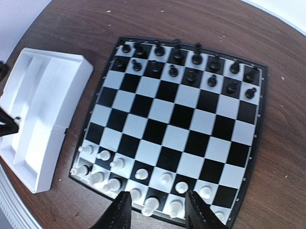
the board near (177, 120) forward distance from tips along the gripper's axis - 14.6 cm
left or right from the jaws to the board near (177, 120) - right
